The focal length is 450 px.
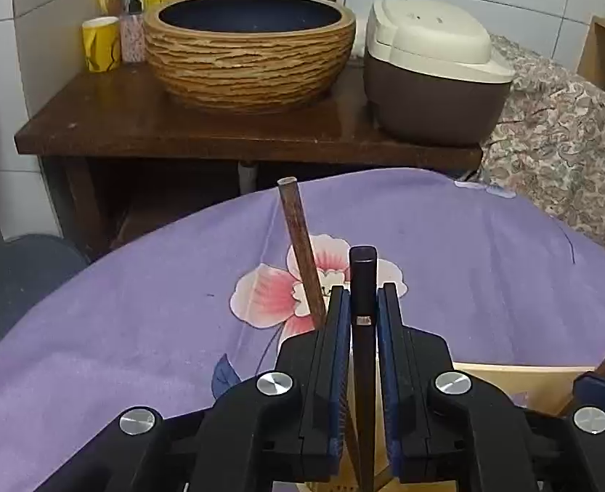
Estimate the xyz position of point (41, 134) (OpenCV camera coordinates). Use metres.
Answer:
(-0.436, -0.164, 0.627)

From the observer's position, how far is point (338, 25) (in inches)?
25.57

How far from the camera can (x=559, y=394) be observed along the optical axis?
0.188m

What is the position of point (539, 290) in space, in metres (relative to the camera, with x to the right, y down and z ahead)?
(0.242, 0.052, 0.415)

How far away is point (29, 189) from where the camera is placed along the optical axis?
2.526 feet

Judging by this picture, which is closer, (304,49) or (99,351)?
(99,351)

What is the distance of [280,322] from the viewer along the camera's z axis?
0.387 meters

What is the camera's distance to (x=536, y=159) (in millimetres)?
660

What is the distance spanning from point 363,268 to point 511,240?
0.413m

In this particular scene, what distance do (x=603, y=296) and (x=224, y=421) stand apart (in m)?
0.474

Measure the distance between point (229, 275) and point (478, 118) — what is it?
0.440 m

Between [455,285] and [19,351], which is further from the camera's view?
[455,285]

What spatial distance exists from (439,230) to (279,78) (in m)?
0.333

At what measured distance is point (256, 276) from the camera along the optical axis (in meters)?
0.421

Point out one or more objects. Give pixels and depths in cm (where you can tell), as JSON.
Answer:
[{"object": "basin", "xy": [250, 50], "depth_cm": 58.4}, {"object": "dark chopstick", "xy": [363, 395]}, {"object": "rice cooker", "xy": [436, 68], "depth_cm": 54.6}]

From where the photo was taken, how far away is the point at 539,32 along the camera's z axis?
3.111 feet

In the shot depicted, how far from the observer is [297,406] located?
0.079m

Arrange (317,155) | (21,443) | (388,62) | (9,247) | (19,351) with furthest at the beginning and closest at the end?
(9,247) → (317,155) → (388,62) → (19,351) → (21,443)
